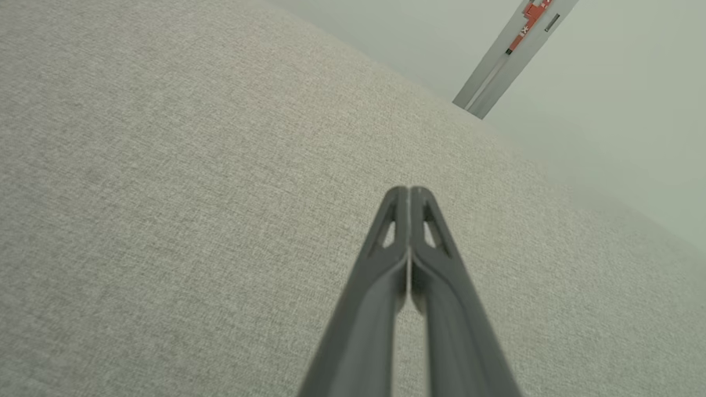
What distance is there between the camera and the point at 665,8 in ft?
1.92

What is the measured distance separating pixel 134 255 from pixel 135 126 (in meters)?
0.09

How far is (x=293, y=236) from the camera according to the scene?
0.23 meters

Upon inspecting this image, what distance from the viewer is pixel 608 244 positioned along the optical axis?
378mm

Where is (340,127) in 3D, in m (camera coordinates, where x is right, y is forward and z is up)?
(-0.010, 0.309, 0.058)

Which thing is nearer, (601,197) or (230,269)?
(230,269)

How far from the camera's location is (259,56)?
33.5 centimetres

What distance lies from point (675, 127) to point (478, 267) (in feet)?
2.49

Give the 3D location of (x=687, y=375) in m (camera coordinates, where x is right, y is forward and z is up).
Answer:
(0.280, 0.289, -0.151)

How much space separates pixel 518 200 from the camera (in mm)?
352

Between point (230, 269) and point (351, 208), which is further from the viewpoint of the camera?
point (351, 208)

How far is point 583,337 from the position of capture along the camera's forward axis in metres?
0.27

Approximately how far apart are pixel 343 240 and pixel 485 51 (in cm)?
62.9

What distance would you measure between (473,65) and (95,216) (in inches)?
27.94

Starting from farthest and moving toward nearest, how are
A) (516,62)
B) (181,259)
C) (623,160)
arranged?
1. (623,160)
2. (516,62)
3. (181,259)

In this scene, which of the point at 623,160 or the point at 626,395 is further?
the point at 623,160

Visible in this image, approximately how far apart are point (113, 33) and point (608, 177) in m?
0.94

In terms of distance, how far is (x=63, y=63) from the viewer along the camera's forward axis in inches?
9.62

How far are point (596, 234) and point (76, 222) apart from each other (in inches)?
16.98

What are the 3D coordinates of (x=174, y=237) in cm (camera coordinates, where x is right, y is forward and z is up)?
(-8.7, 20.0, -1.9)

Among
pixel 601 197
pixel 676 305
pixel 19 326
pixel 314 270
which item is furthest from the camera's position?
pixel 601 197

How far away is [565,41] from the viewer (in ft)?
2.16

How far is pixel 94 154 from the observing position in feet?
0.69
